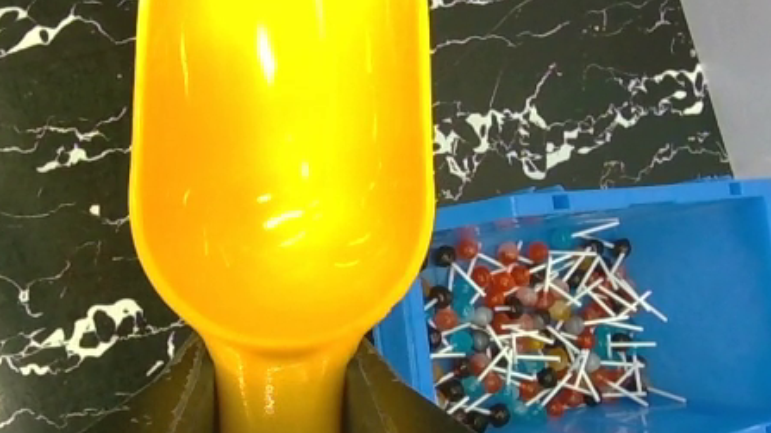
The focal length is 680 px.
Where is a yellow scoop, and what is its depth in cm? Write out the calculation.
Location: (283, 180)
Edge pixels: (137, 244), (426, 244)
Size in the image = 426 - 137 = 289 px
True size ≈ 5.3 cm
Distance from the camera = focal length · true size / size in the image = 680 · 5.3 / 289 = 12.5 cm
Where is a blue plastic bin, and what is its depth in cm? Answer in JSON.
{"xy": [708, 252], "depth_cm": 43.4}
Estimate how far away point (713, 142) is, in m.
0.55
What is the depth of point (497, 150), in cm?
46.8
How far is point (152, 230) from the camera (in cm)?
12.5
